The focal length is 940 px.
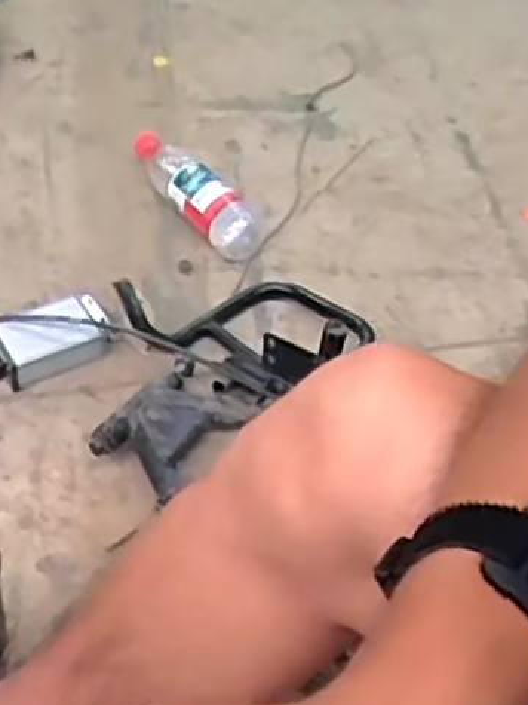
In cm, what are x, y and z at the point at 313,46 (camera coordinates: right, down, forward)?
(6.6, -40.7, 124.4)

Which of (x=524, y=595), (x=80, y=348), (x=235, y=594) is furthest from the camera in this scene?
(x=80, y=348)

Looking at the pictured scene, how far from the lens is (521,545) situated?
279 mm

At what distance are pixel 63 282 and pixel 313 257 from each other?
0.285m

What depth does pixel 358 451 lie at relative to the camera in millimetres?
365

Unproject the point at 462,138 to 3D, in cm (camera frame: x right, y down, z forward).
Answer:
(24.7, -26.8, 119.5)

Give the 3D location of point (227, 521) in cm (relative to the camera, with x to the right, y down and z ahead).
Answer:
(-1.6, 7.4, 41.9)

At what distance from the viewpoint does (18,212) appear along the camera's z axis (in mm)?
1070

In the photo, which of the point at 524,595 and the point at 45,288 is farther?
the point at 45,288

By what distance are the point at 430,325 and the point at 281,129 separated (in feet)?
1.048

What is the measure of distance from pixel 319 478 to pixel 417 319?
690 mm

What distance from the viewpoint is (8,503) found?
2.788 ft

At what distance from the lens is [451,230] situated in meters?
1.122

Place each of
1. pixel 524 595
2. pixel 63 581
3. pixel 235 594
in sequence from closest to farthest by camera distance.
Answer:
1. pixel 524 595
2. pixel 235 594
3. pixel 63 581

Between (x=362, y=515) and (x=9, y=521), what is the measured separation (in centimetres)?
55.0

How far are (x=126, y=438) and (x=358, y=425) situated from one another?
0.536 m

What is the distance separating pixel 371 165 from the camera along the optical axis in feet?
3.823

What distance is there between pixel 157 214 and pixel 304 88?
29.5 centimetres

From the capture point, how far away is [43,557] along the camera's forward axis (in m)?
0.825

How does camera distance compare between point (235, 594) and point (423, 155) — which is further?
point (423, 155)

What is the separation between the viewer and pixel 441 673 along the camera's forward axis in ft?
0.816

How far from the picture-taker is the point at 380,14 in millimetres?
1285

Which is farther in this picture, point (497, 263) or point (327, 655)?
point (497, 263)
